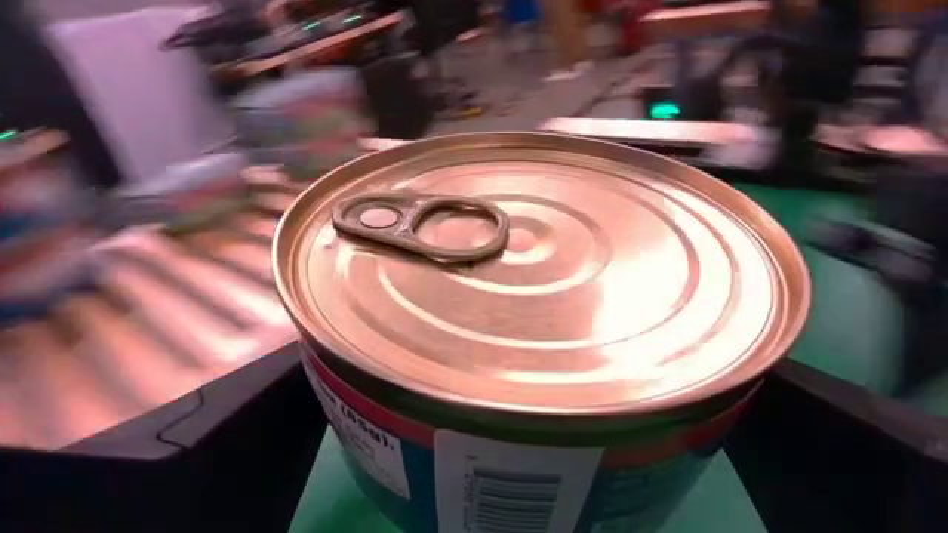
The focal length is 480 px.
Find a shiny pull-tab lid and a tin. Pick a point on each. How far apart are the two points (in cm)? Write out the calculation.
Shiny pull-tab lid: pixel (379, 216), depth ≈ 9.0 cm
Tin: pixel (544, 290), depth ≈ 8.1 cm
Offset across the image ≈ 3.3 cm
Depth offset = 9.0 - 8.1 = 0.9 cm
Straight-line distance = √(offset across the image² + depth offset²) = √(3.3² + 0.9²) = 3.4 cm
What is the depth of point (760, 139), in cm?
61.3
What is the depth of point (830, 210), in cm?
48.9
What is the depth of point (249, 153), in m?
0.376
